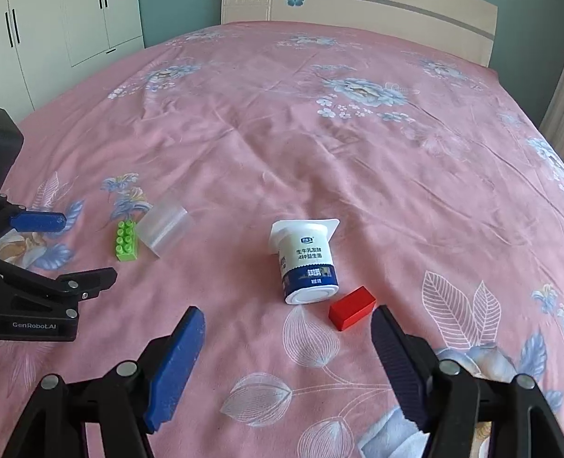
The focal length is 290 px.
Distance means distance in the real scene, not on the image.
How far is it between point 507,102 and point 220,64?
1135 millimetres

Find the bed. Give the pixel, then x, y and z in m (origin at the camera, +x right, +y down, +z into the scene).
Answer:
(336,144), at (0.087, -0.137, 0.444)

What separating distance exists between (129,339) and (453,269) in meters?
0.344

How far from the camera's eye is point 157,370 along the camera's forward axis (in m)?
0.074

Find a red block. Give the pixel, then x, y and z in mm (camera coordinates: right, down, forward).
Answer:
[351,307], at (61, 69, 240)

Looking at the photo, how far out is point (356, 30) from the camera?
1367 millimetres

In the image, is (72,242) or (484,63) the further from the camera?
(484,63)

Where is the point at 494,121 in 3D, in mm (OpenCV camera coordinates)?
(612, -320, 621)

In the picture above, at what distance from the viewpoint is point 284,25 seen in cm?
139.5

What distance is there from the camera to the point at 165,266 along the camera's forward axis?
0.932 feet

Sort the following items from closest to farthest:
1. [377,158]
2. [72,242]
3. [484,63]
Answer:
[72,242]
[377,158]
[484,63]

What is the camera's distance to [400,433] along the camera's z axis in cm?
16.8

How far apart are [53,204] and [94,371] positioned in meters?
0.302

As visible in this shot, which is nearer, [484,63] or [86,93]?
[86,93]

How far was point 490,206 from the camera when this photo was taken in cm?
36.0

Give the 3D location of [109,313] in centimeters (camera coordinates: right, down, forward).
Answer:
(-17.4, 8.3, 24.1)

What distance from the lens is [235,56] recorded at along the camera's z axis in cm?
88.1

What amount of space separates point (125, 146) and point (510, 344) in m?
0.625

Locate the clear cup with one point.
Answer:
(163, 225)

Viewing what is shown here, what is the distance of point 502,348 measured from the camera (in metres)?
0.209

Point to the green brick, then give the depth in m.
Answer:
(126, 240), 0.283 m
